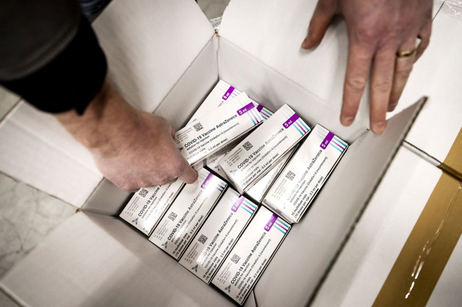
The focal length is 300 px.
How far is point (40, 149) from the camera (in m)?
0.292
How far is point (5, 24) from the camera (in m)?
0.185
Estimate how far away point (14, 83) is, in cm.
19.2
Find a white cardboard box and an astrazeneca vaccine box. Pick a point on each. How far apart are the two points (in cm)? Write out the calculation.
White cardboard box: pixel (218, 235), depth ≈ 39.9 cm
Astrazeneca vaccine box: pixel (305, 173), depth ≈ 39.0 cm
Difference across the image ≈ 13.8 cm
Depth difference = 39.9 - 39.0 = 0.9 cm
Distance = √(difference across the image² + depth difference²) = √(13.8² + 0.9²) = 13.8 cm
